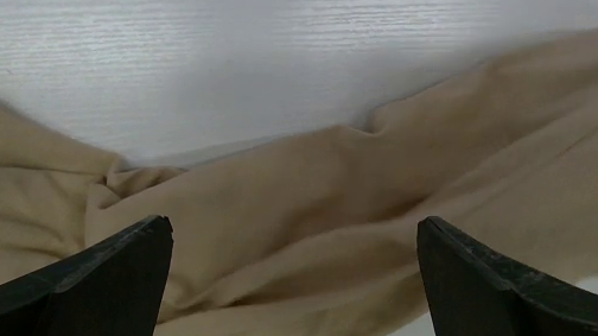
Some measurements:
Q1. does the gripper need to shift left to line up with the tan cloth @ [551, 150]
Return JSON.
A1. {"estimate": false}

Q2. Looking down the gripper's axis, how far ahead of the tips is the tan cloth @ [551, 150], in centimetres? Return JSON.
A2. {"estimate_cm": 10.4}

